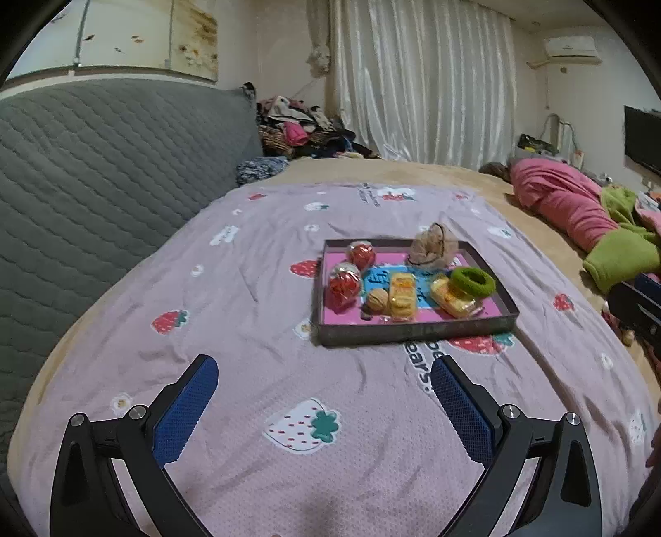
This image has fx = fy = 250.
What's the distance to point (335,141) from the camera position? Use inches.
About 69.5 inches
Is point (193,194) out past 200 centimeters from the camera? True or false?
False
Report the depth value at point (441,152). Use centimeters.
About 230.8 centimeters
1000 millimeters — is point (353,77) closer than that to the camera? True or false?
False
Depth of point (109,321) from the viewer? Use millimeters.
About 320 millimeters
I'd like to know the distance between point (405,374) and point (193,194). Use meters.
About 0.901 meters
